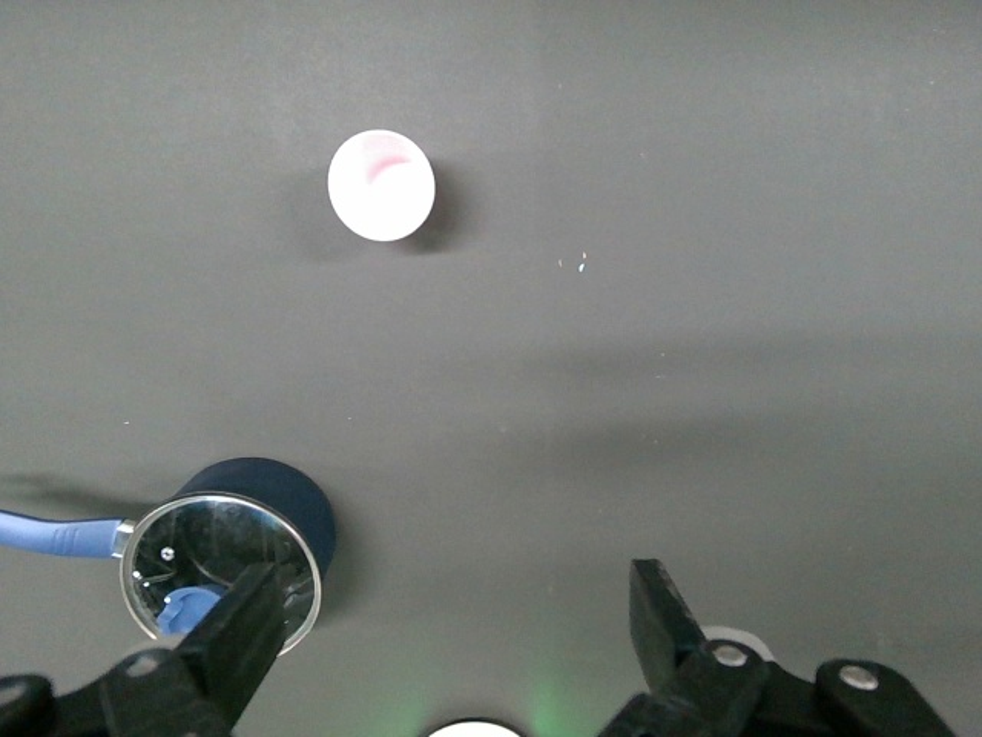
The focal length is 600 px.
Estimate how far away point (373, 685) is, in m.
0.650
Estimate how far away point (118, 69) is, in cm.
47.3
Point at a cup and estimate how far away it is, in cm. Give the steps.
Pixel: (381, 185)
Opposite edges: (381, 131), (381, 241)
Span in pixels = 241 − 131 = 110 px
True span ≈ 7.9 cm
Depth = focal length × true span ÷ span in pixels = 600 × 7.9 ÷ 110 = 43.1 cm
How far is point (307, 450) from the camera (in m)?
0.569
